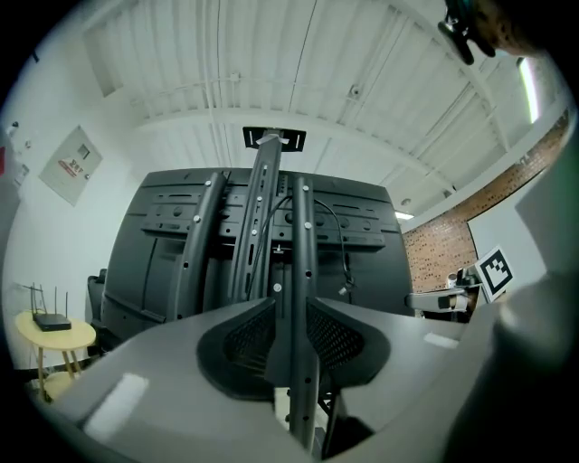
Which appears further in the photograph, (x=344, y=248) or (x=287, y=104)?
(x=287, y=104)

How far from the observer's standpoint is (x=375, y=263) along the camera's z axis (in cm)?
38.3

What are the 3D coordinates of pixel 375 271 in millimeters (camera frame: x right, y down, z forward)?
(271, 126, 372)

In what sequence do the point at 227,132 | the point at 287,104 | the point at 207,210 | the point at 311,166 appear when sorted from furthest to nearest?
the point at 311,166 > the point at 227,132 > the point at 287,104 > the point at 207,210

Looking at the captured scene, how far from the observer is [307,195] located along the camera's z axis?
0.285 m

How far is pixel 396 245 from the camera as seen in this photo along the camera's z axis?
0.420 m

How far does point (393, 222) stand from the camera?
0.458 meters

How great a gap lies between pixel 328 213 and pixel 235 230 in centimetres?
22.6

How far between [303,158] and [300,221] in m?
1.860

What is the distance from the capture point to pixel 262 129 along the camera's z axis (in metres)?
0.466

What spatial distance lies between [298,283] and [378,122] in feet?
6.497

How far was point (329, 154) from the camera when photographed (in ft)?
5.590

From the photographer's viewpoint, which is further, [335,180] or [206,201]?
[335,180]

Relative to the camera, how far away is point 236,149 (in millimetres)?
1647

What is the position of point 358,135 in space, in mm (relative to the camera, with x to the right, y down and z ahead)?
(832, -1142, 1313)

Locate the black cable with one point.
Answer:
(344,249)

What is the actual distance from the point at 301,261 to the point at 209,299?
23.7cm

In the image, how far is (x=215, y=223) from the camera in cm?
27.7
